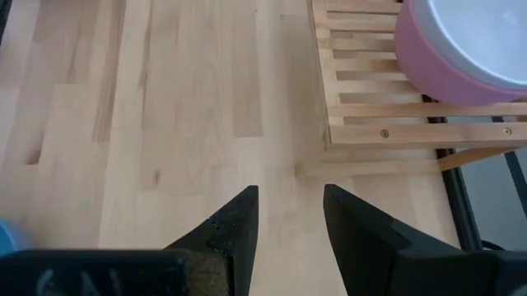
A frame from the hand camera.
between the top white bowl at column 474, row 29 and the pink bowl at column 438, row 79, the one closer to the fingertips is the pink bowl.
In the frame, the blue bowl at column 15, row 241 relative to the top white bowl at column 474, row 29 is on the left.
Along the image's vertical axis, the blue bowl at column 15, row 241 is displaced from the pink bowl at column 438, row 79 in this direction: down.
